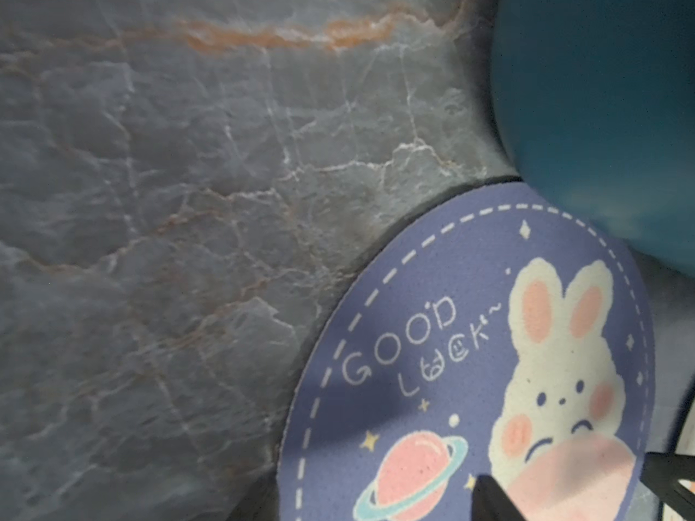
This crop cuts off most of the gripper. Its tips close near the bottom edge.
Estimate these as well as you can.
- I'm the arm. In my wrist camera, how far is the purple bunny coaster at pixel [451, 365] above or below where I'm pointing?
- up: 1.6 centimeters
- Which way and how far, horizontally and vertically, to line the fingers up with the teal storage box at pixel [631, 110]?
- right: 5.1 centimeters, then up: 8.5 centimeters
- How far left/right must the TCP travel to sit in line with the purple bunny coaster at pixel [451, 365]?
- right: 2.8 centimeters
